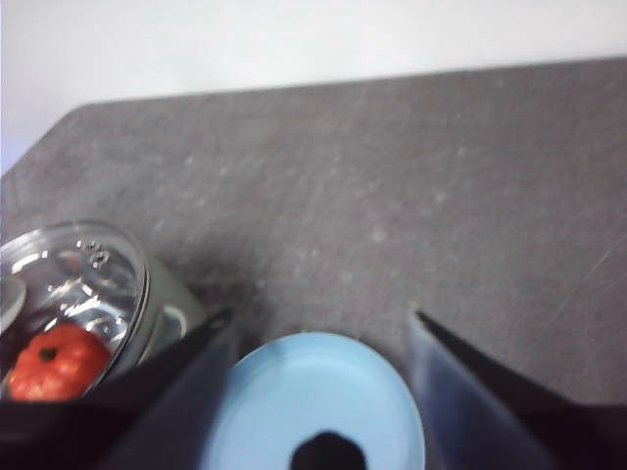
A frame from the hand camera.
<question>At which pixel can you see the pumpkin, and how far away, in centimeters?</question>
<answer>(59, 362), 36.9 cm</answer>
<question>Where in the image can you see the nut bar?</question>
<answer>I don't see the nut bar anywhere in the frame.</answer>
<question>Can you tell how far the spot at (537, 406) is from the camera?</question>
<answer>The spot at (537, 406) is at a depth of 7.8 cm.</answer>
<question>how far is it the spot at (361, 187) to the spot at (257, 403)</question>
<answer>The distance separating the spot at (361, 187) and the spot at (257, 403) is roughly 28.7 cm.</answer>
